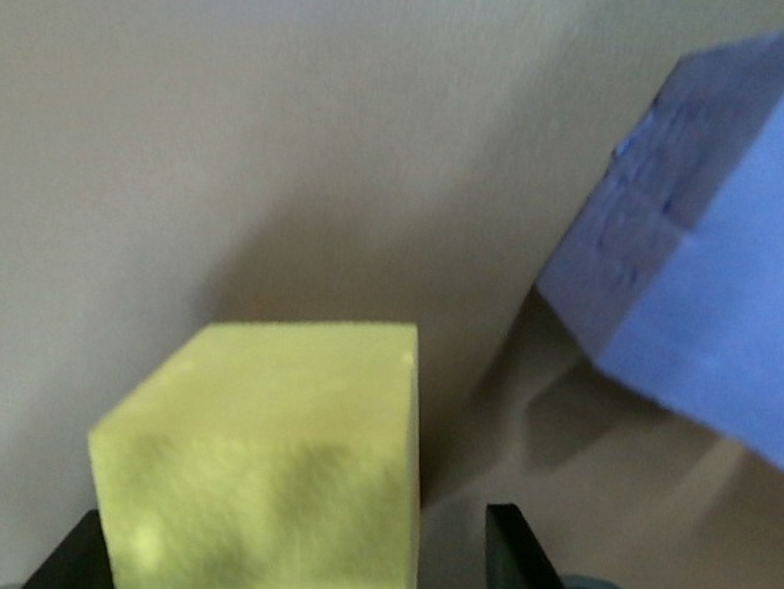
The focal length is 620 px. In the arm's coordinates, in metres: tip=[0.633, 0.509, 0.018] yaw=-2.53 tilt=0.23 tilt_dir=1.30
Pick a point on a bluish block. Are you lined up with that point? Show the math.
Bluish block: pixel (727, 336)
Spot straight below the gripper: (305, 514)
Error right in the picture ~ 0.080 m
Error up in the picture ~ 0.066 m
Picture right, in the arm's axes = (cos(yaw), sin(yaw)) = (cos(-2.53), sin(-2.53)) = (-0.819, -0.574)
Picture up, in the arm's axes = (-sin(yaw), cos(yaw)) = (0.574, -0.819)
Move = error right * picture right + error up * picture up = 0.080 * (-0.819, -0.574) + 0.066 * (0.574, -0.819) = (-0.028, -0.100) m
Goal = tip + move = (0.633, 0.509) + (-0.028, -0.100) = (0.605, 0.409) m
Length of the move = sqrt((-0.028)**2 + (-0.100)**2) = 0.104 m
Lined up (within 0.02 m)? 0.104 >= 0.02, so no
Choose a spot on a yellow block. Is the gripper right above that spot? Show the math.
Yellow block: pixel (260, 496)
Spot straight below the gripper: (305, 514)
Error right in the picture ~ 0.004 m
Error up in the picture ~ 0.035 m
Picture right, in the arm's axes = (cos(yaw), sin(yaw)) = (cos(-2.53), sin(-2.53)) = (-0.819, -0.574)
Picture up, in the arm's axes = (-sin(yaw), cos(yaw)) = (0.574, -0.819)
Move = error right * picture right + error up * picture up = 0.004 * (-0.819, -0.574) + 0.035 * (0.574, -0.819) = (0.017, -0.031) m
Goal = tip + move = (0.633, 0.509) + (0.017, -0.031) = (0.650, 0.478) m
Length of the move = sqrt(0.017**2 + (-0.031)**2) = 0.035 m
Lined up (within 0.02 m)? 0.035 >= 0.02, so no
